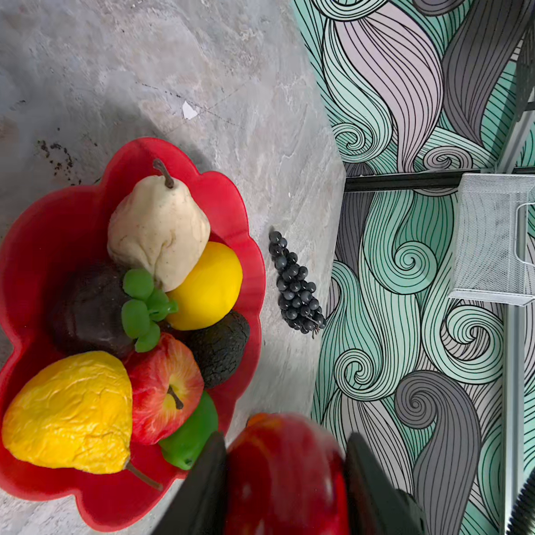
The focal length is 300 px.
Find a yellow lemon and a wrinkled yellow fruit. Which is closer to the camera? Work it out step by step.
Yellow lemon: pixel (206, 294), depth: about 25.2 cm
Wrinkled yellow fruit: pixel (67, 418), depth: about 14.1 cm
Comparison: 14.1 < 25.2
Closer: wrinkled yellow fruit
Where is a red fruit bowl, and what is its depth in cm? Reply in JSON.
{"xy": [55, 240], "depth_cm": 16.8}
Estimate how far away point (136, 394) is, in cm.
19.1
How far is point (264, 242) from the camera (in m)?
0.452
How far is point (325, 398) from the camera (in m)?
0.771
